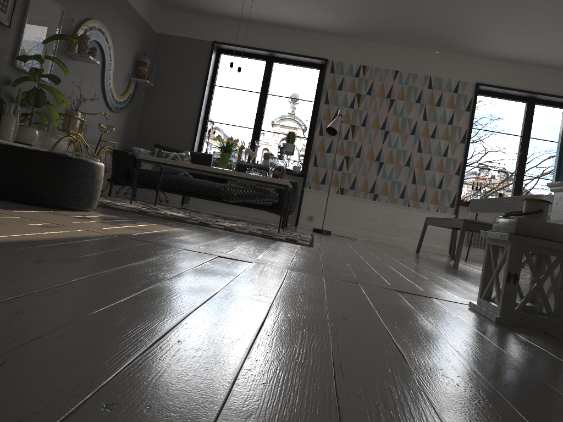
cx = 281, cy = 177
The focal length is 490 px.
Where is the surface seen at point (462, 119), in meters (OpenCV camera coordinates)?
(2.73, -0.88, 7.33)

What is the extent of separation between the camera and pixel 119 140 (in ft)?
23.4

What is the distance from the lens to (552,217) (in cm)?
217

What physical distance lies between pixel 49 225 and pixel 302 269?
1.15 m

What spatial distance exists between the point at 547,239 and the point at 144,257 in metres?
1.44

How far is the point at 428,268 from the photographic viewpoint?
12.4ft

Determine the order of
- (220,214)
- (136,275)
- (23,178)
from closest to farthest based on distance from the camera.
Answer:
(136,275) < (23,178) < (220,214)

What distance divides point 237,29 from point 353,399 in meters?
7.46

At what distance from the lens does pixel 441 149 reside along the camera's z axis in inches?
288

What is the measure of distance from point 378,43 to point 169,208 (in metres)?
4.26

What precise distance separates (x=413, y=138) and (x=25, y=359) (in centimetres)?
714

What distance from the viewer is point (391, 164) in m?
7.36

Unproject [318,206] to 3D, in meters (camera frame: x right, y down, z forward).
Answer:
(0.56, 0.43, 7.38)

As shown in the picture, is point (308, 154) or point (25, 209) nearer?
point (25, 209)

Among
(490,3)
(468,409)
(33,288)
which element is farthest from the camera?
(490,3)

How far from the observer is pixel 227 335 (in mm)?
968

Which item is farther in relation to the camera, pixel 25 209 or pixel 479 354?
pixel 25 209

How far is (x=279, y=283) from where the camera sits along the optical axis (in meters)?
1.72

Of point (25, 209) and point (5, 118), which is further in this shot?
point (5, 118)

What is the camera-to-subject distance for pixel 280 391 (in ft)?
2.38

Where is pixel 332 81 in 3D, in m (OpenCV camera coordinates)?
(0.78, -1.48, 7.51)

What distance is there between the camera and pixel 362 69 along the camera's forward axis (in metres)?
7.49

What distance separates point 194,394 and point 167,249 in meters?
1.47
